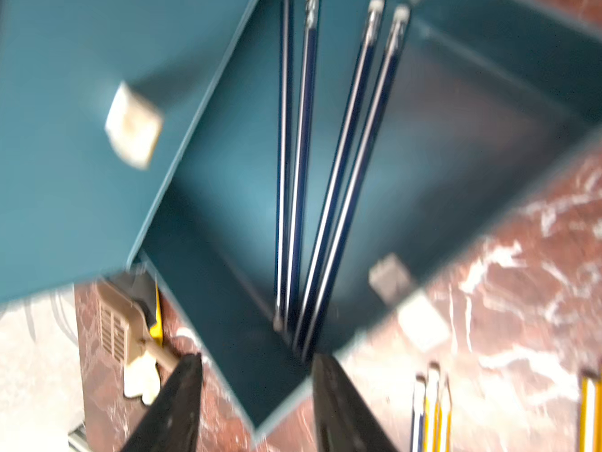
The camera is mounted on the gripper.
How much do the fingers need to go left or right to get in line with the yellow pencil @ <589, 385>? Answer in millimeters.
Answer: 189 mm to the right
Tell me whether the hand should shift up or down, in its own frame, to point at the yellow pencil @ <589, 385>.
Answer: down
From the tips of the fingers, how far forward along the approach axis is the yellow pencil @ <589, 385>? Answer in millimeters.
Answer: 48 mm
